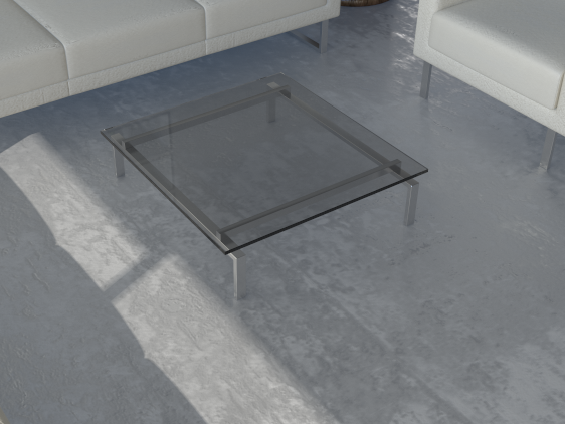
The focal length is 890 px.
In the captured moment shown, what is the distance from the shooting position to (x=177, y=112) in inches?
118

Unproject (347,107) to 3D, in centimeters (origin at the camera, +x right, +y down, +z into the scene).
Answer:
(24, -40, 343)

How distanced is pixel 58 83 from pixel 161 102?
1.53 ft

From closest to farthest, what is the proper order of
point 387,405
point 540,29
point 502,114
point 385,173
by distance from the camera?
point 387,405 < point 385,173 < point 540,29 < point 502,114

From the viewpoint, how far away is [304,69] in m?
3.67

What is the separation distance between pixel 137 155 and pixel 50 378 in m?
0.81

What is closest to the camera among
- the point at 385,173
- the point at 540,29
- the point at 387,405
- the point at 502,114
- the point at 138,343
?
the point at 387,405

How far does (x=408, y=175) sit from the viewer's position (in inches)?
107

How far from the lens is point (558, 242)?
277 cm

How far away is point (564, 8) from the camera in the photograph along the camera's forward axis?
3.23m

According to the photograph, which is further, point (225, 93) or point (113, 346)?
point (225, 93)

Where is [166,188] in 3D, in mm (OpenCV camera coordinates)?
(-345, -70, 2631)

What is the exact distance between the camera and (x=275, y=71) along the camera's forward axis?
3.65m

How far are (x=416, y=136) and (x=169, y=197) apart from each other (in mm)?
1076

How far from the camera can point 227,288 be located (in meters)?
2.56

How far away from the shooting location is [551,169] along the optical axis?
3.10 m

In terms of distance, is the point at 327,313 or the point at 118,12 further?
the point at 118,12

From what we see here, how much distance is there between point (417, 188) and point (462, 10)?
83cm

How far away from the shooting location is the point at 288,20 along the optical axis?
3573 mm

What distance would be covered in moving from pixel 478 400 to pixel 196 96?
174 centimetres

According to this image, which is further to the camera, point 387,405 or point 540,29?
point 540,29

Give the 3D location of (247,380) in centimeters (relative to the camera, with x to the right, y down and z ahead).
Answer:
(-9, 43, 228)

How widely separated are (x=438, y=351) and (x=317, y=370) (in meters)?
0.33
